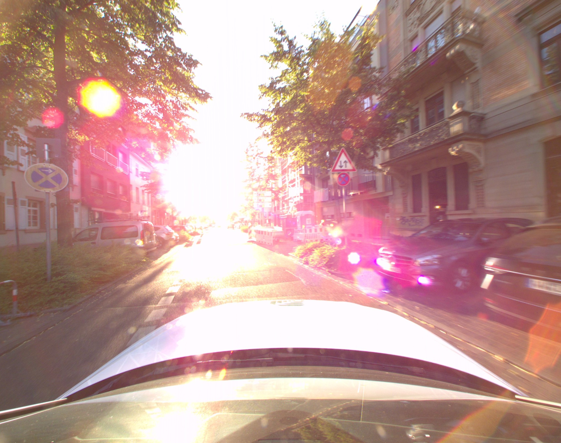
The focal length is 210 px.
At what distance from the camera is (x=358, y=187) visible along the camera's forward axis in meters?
16.3

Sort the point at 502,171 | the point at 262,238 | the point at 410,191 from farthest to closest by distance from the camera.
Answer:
the point at 262,238, the point at 410,191, the point at 502,171

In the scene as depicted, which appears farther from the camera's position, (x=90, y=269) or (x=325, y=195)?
(x=325, y=195)

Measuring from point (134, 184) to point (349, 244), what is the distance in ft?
92.3

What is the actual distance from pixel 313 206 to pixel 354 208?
676 cm

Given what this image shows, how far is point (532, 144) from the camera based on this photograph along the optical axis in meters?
7.15

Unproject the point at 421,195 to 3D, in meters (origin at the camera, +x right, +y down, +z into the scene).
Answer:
(7.35, -1.32, 11.22)

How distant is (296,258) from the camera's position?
8.75 m

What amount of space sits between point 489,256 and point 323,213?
1913 cm

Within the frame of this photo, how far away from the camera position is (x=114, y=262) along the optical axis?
597 centimetres

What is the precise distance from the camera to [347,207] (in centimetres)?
1768

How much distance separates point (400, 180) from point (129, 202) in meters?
27.0

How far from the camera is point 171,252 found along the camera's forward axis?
12024mm

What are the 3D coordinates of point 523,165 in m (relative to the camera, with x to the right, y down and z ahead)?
(8.37, -1.88, 7.34)

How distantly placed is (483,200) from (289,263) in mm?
8271

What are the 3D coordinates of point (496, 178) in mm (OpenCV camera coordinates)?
(8166, -1605, 8093)

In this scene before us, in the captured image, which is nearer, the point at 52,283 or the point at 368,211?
the point at 52,283

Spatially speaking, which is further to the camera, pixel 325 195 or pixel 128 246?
pixel 325 195

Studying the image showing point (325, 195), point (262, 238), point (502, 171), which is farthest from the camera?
point (325, 195)

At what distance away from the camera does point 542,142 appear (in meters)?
7.04

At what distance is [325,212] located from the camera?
21.3m

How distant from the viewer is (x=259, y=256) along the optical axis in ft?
31.9

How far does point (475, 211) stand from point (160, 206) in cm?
4050
